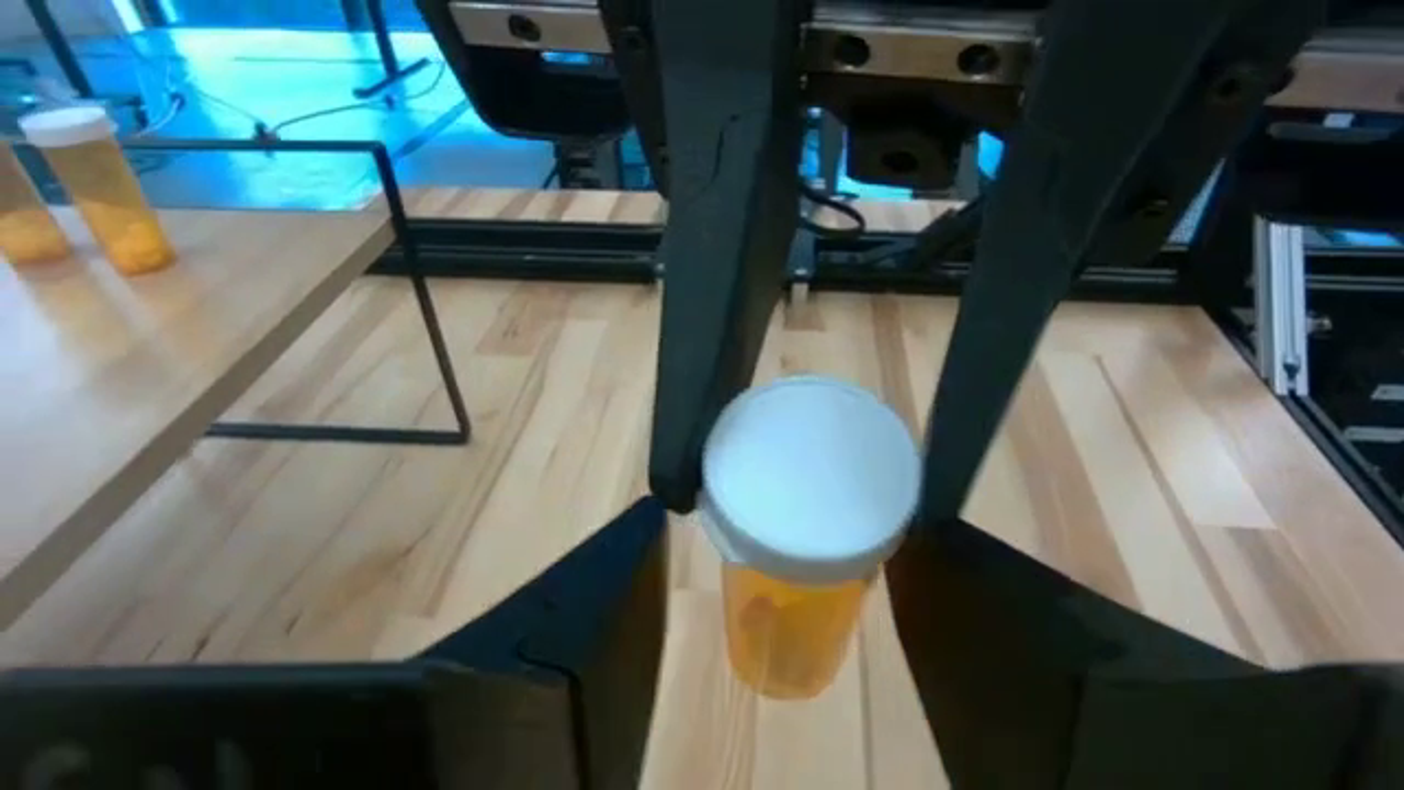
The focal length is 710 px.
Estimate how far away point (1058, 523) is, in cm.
37.9
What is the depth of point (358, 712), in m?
0.036
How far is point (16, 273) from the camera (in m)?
0.303
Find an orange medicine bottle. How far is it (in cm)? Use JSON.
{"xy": [812, 459], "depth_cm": 9.1}
